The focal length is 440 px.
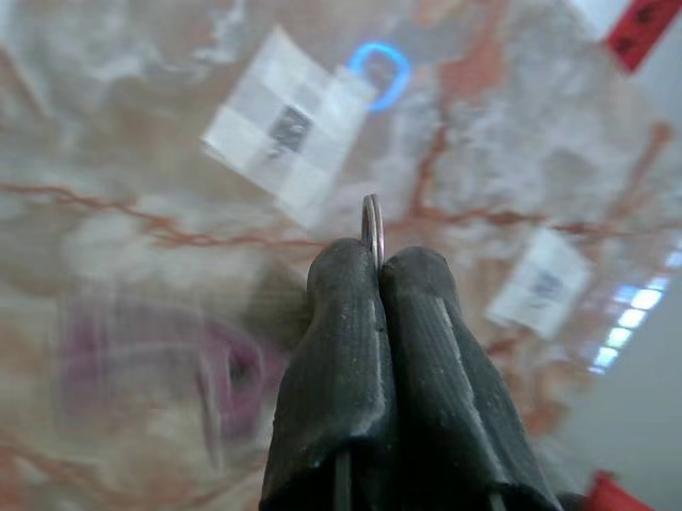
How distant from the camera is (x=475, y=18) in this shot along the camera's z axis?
31.5 centimetres

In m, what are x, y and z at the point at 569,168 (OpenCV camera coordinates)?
(0.209, -0.082, 0.395)

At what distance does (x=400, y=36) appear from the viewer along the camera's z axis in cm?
30.1

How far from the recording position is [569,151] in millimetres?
388

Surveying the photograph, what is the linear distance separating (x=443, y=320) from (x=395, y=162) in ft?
0.921

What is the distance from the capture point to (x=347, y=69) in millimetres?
297

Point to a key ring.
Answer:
(372, 224)

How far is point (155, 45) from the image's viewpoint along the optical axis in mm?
257

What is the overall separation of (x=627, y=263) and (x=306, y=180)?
1.245 feet

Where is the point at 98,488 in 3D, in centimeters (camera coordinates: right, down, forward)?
(-20.0, 18.8, 34.7)

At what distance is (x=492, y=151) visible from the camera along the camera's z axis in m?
0.360

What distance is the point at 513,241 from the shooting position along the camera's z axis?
1.322ft

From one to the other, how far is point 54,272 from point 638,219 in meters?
0.536

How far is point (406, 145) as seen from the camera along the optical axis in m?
0.331

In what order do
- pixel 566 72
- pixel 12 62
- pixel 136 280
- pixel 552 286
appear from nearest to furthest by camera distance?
pixel 12 62 → pixel 136 280 → pixel 566 72 → pixel 552 286

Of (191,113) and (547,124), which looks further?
(547,124)

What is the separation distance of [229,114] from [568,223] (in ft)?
1.090

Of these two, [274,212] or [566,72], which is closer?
[274,212]
